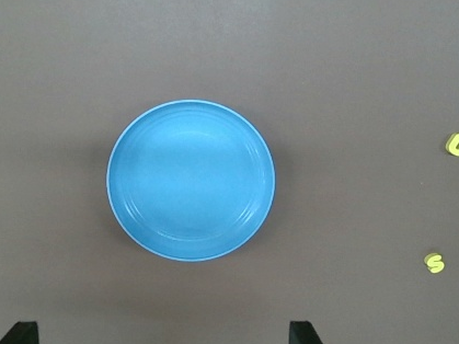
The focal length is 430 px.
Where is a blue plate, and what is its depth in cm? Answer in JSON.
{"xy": [192, 179], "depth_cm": 51.6}
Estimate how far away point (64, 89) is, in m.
0.494
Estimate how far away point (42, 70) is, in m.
0.488
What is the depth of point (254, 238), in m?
0.542
